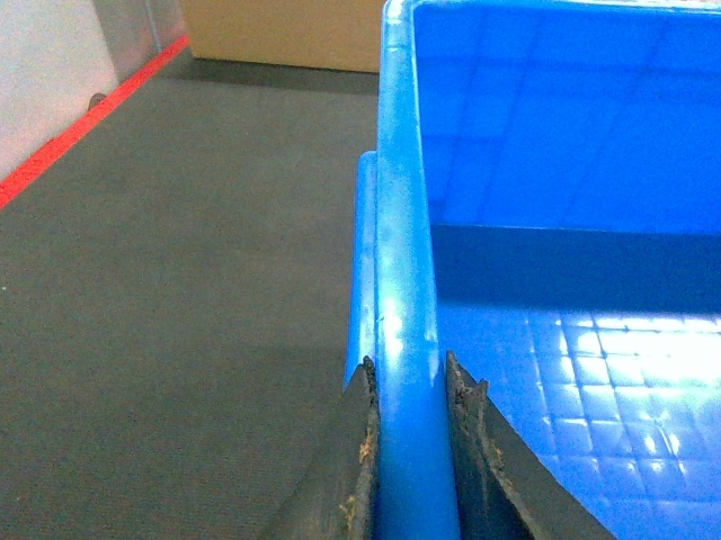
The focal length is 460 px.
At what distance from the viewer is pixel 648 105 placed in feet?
0.861

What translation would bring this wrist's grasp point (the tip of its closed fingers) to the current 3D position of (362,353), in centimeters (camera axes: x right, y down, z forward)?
(-1.1, -0.5, 0.9)

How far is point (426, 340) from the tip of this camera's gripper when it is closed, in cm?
1.0

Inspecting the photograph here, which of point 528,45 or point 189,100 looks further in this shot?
point 189,100

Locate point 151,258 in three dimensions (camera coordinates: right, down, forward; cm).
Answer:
(-24.5, -2.4, 50.3)

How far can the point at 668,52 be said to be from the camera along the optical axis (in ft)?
0.781

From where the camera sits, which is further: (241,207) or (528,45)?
(241,207)

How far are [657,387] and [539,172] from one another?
154 mm

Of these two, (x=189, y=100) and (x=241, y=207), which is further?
(x=189, y=100)

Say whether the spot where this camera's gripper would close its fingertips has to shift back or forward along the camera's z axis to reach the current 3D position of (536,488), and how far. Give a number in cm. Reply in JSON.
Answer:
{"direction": "back", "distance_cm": 3.4}

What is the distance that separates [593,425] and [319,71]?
0.860 m

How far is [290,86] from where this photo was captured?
2.830ft

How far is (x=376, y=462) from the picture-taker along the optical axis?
7.9 centimetres

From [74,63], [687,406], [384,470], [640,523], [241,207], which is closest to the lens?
[384,470]

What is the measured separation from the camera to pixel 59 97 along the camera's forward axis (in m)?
0.723

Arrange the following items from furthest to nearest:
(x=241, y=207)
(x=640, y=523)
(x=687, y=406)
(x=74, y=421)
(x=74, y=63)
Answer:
1. (x=74, y=63)
2. (x=241, y=207)
3. (x=74, y=421)
4. (x=687, y=406)
5. (x=640, y=523)

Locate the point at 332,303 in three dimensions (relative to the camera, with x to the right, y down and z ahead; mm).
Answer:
(-40, 24, 458)

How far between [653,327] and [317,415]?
0.254 metres

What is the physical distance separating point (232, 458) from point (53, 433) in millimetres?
144

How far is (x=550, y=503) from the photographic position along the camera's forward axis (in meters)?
0.064

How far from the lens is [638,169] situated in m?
0.300

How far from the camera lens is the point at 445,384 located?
9.3 cm

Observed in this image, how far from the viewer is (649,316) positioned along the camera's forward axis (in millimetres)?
309

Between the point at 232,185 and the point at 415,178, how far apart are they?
52.6 centimetres

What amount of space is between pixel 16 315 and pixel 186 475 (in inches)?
10.20

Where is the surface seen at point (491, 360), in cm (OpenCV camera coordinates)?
(7.4, 5.0, 28.2)

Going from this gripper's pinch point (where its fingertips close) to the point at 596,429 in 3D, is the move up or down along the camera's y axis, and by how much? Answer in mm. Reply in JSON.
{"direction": "down", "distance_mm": 63}
